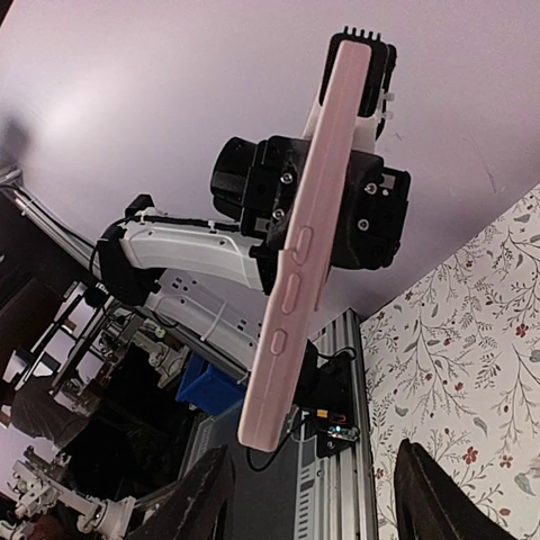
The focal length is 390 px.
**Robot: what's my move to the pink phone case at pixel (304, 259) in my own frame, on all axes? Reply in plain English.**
2 millimeters to the left, 43 millimeters up and 38 millimeters forward to reach the pink phone case at pixel (304, 259).

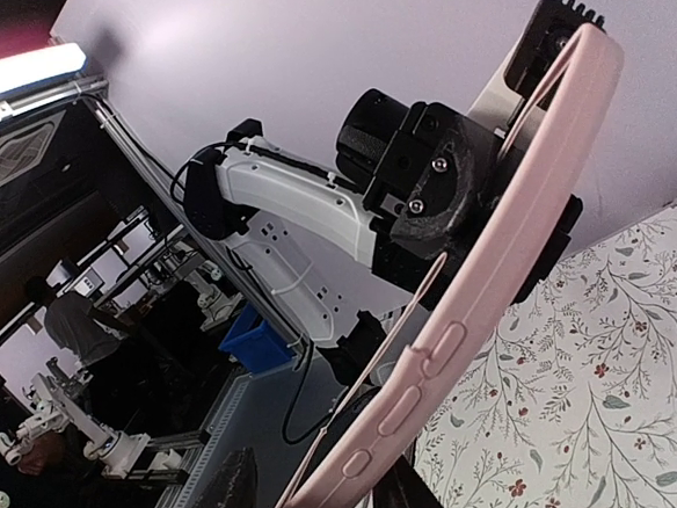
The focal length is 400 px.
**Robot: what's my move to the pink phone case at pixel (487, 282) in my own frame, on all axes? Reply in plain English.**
32 millimeters to the right, 55 millimeters up and 3 millimeters back to reach the pink phone case at pixel (487, 282).

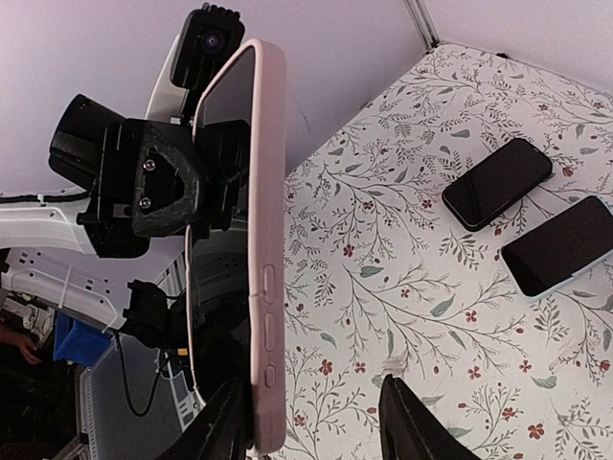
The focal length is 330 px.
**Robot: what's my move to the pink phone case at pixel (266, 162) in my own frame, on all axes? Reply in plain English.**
14 millimeters to the left, 65 millimeters up and 32 millimeters forward to reach the pink phone case at pixel (266, 162).

